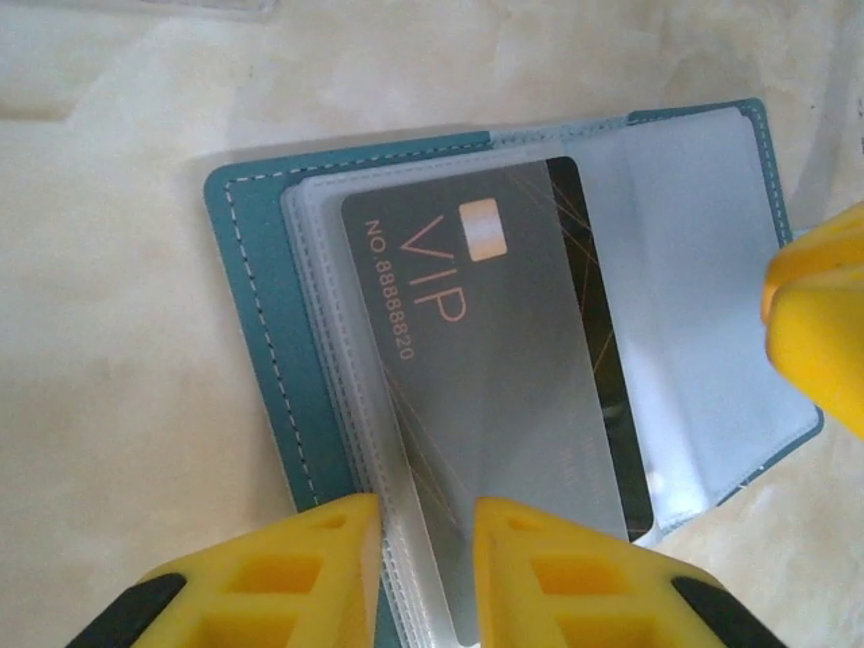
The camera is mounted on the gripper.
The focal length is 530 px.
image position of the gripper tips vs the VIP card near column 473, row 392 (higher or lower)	Lower.
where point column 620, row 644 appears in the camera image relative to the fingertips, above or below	Below.
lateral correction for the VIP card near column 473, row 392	Right 0.3 inches.
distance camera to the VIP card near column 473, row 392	3.9 inches.
